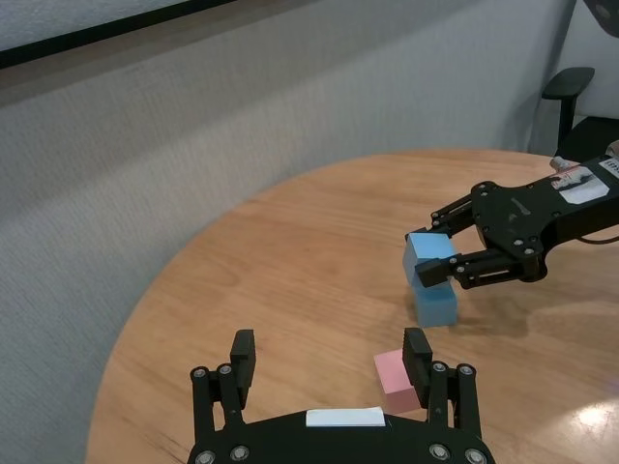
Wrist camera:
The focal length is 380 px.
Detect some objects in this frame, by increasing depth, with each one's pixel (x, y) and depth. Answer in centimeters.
1. pink cube: [400, 396], 24.9 cm
2. black office chair: [591, 137], 106.2 cm

